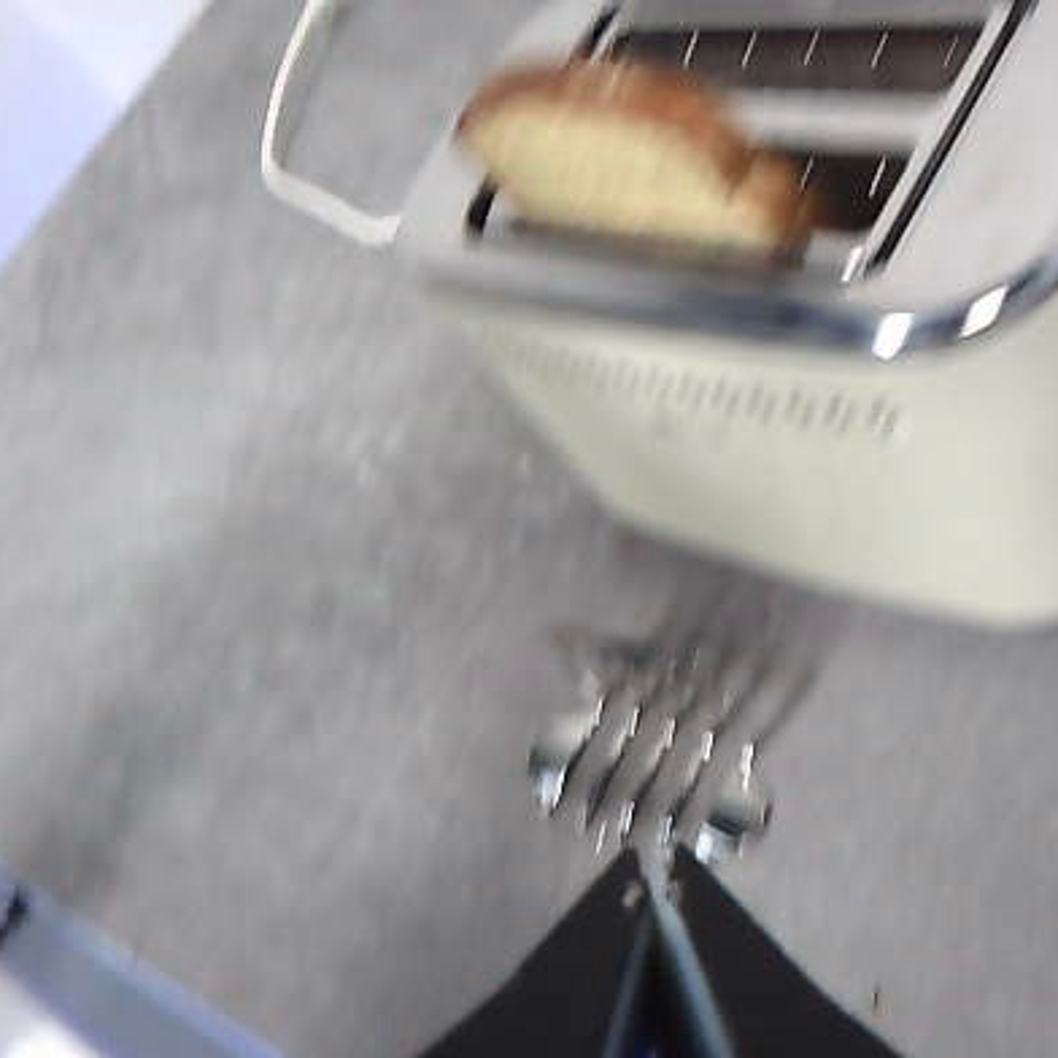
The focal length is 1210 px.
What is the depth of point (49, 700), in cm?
68.4
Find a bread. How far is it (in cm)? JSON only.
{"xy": [630, 149], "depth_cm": 34.4}
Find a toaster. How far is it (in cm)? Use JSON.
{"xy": [948, 411], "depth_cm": 33.8}
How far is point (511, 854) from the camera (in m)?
0.510
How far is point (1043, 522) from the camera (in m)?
0.387
